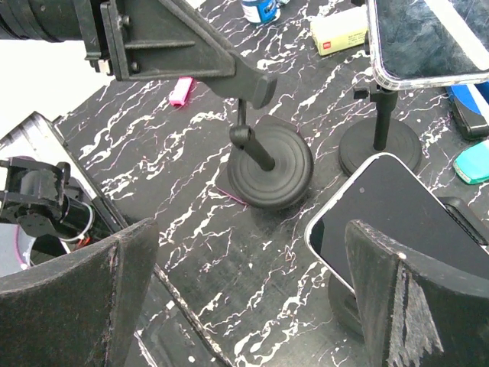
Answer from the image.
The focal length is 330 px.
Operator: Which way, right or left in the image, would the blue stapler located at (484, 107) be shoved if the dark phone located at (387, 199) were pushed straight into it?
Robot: right
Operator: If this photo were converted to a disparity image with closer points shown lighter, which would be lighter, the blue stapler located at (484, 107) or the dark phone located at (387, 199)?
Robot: the dark phone
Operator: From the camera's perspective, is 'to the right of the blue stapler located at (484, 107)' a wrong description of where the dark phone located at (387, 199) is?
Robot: yes
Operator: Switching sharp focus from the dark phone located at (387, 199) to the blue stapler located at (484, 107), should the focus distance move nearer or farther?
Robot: farther
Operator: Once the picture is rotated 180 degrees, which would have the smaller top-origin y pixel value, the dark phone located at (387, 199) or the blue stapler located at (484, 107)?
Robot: the dark phone
